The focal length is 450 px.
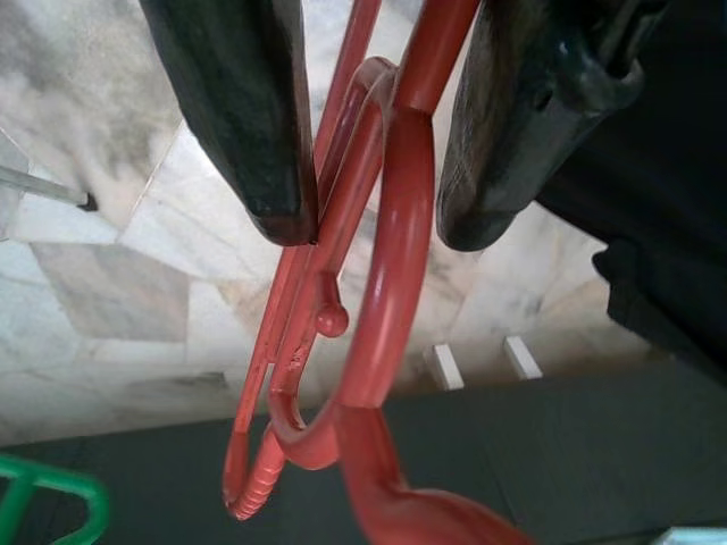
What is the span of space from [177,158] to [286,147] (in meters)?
0.84

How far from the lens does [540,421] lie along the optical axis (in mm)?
875

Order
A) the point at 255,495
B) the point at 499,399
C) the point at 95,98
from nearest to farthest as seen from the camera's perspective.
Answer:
the point at 255,495, the point at 95,98, the point at 499,399

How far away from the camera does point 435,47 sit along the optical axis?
7.0 centimetres

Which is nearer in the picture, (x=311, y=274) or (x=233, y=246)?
(x=311, y=274)

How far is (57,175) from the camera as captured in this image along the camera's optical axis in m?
0.81

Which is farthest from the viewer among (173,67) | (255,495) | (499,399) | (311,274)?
(499,399)

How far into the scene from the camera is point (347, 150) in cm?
9.8

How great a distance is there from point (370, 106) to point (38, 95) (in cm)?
87.3

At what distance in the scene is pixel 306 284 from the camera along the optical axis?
0.11 meters

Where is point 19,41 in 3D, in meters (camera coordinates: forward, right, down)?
(0.685, -0.519, -0.358)

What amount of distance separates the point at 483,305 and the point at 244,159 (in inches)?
43.66

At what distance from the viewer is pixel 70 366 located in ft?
3.45

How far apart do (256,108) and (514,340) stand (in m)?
1.21

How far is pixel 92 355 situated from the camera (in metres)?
1.04

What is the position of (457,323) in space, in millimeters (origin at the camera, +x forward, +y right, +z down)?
(1146, 240, 115)

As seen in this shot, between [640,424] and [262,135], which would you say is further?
[640,424]

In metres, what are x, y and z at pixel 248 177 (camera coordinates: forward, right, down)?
(0.069, -0.017, -0.015)

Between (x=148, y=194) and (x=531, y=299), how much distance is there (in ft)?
2.95

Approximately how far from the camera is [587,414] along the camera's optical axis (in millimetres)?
885

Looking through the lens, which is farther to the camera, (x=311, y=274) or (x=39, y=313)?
(x=39, y=313)

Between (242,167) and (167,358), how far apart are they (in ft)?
3.68

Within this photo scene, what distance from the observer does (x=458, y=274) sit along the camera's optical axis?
1.06 metres
